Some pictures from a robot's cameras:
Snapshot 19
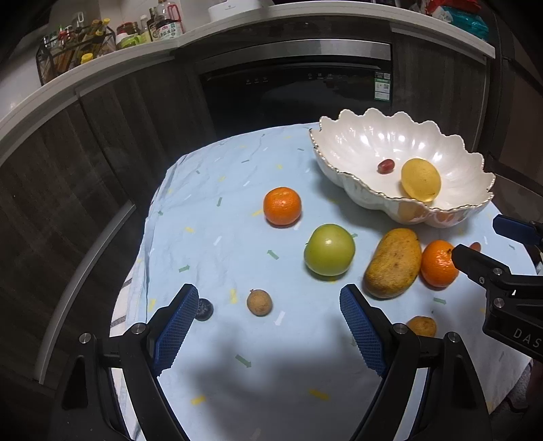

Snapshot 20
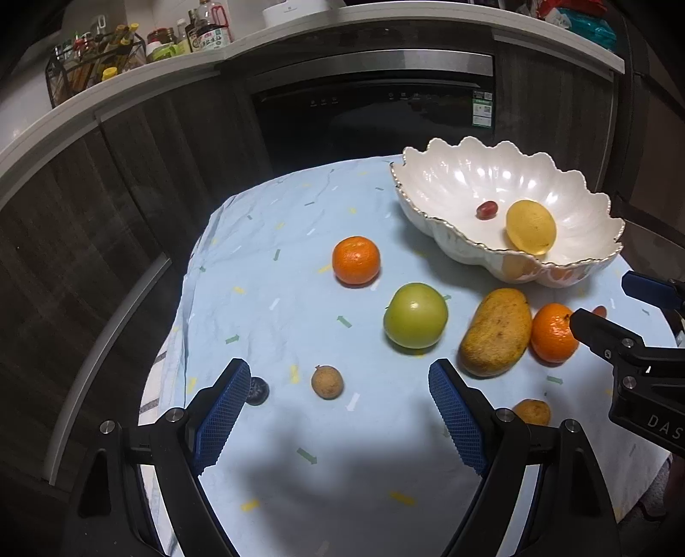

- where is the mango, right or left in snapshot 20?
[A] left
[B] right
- [B] right
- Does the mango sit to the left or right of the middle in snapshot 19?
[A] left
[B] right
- [B] right
